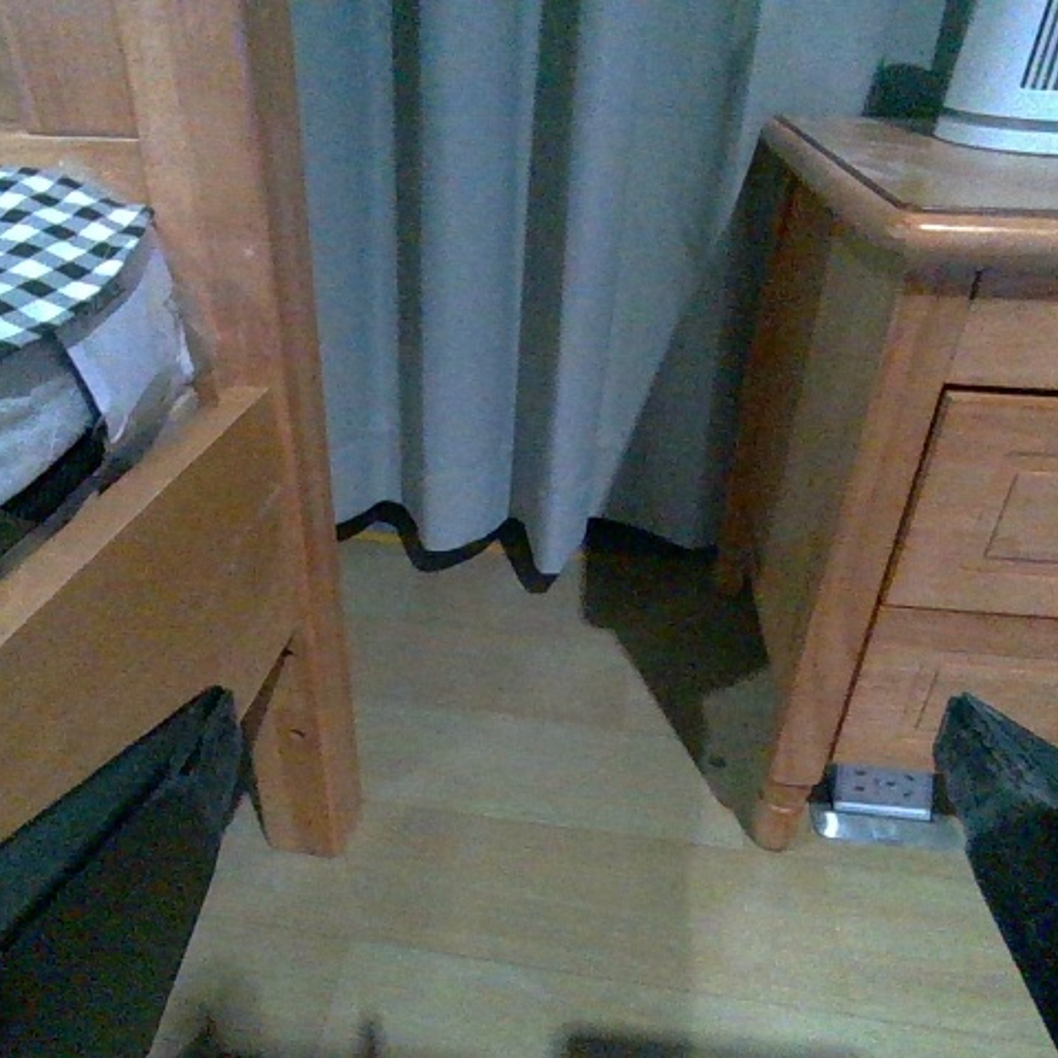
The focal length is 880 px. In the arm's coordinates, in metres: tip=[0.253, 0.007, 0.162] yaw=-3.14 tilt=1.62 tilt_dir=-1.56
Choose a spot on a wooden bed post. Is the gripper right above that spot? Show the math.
Wooden bed post: at (278, 397)
Going straight down, the gripper lands: below the picture
Gap right in the picture ≈ -0.129 m
Gap up in the picture ≈ 0.375 m
Picture right, in the arm's axes = (cos(yaw), sin(yaw)) = (cos(-3.14), sin(-3.14)) = (-1.000, -0.002)
Picture up, in the arm's axes = (-sin(yaw), cos(yaw)) = (0.002, -1.000)
Move = gap right * picture right + gap up * picture up = -0.129 * (-1.000, -0.002) + 0.375 * (0.002, -1.000) = (0.130, -0.375) m
New position = tip + move = (0.253, 0.007) + (0.130, -0.375) = (0.383, -0.368) m
Distance to move = sqrt(0.130^2 + (-0.375)^2) = 0.397 m
Lined up (within 0.02 m)? 0.397 >= 0.02, so no
